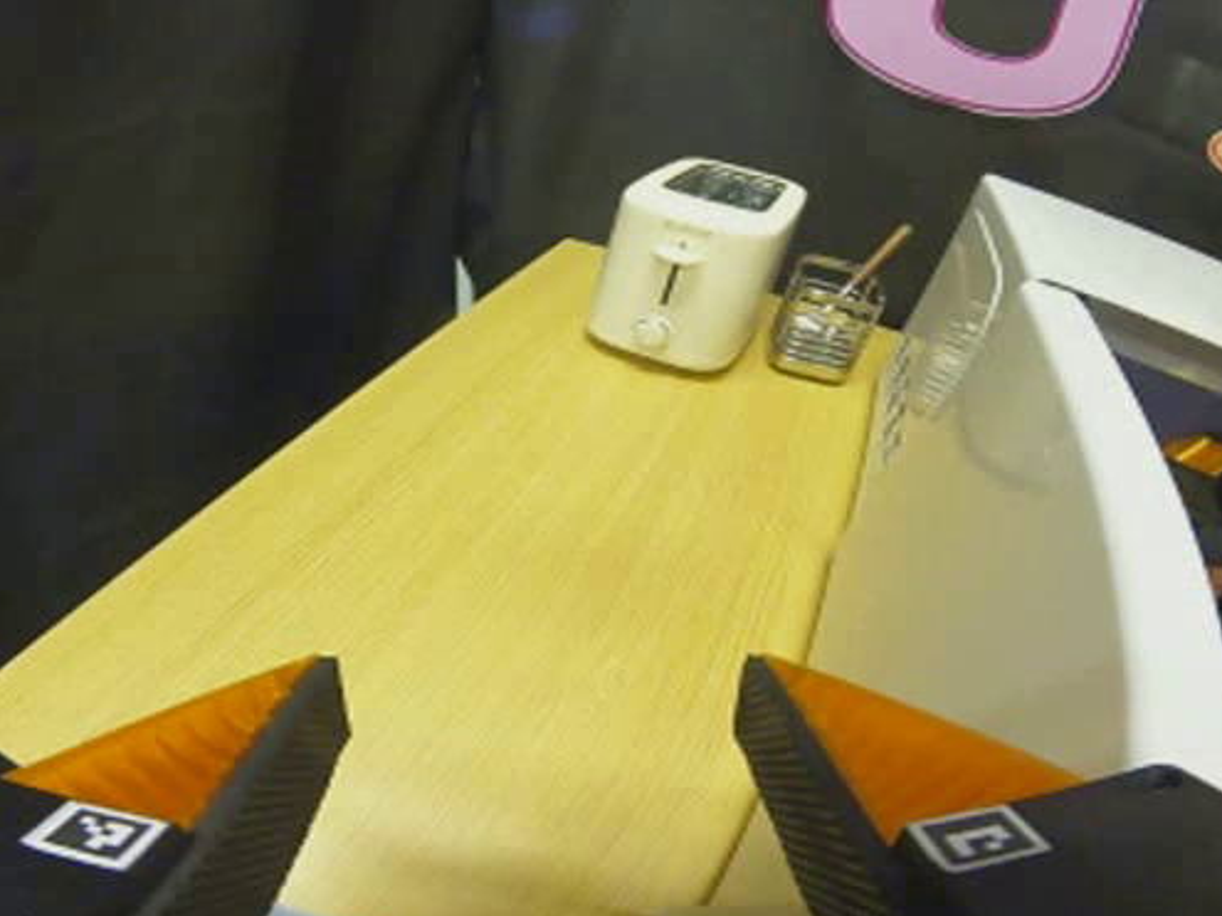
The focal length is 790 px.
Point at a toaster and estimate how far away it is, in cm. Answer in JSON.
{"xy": [694, 262], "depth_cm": 54.4}
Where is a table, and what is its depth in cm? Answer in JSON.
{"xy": [477, 596], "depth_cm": 38.7}
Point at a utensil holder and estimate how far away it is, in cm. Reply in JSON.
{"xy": [825, 319], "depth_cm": 64.3}
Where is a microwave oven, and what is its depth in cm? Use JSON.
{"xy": [1070, 472], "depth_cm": 19.2}
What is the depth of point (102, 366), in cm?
49.8
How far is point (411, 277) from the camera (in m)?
0.822
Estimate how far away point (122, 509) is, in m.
0.572
